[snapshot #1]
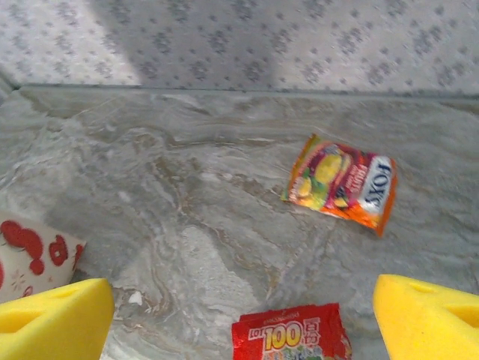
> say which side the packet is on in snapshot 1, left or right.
right
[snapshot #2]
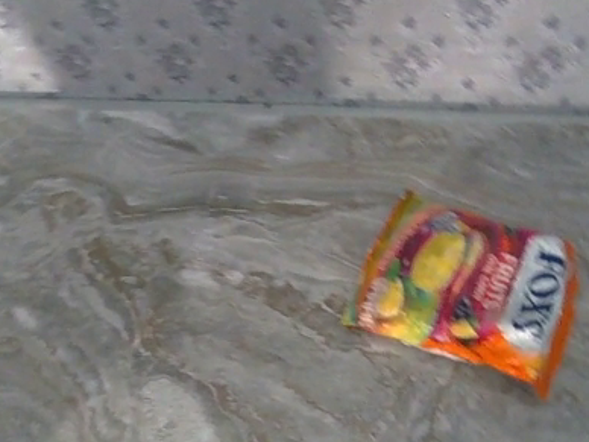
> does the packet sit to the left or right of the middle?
right
